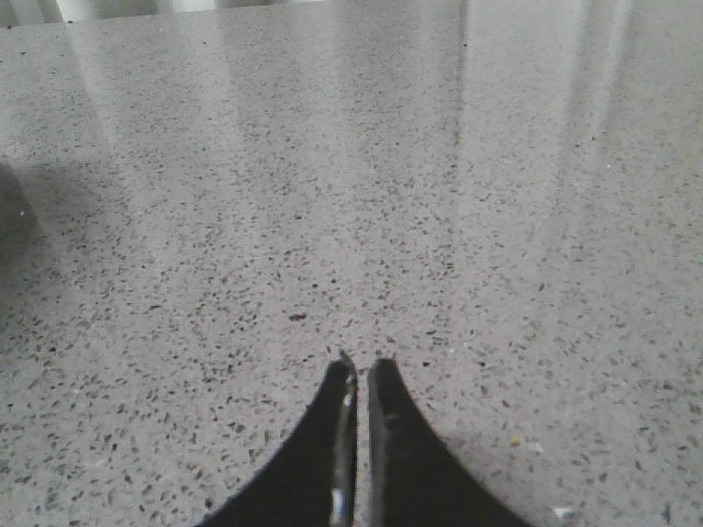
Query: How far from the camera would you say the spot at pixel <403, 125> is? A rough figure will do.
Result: 32 centimeters
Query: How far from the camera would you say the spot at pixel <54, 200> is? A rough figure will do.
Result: 27 centimeters
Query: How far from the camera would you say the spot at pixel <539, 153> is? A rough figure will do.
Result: 28 centimeters
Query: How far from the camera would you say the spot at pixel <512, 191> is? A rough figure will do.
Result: 25 centimeters
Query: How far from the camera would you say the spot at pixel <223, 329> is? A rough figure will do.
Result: 19 centimeters
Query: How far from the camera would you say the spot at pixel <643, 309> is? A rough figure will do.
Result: 18 centimeters
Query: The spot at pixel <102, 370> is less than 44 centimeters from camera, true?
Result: yes
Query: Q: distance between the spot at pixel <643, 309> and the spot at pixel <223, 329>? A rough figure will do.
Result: 14 centimeters
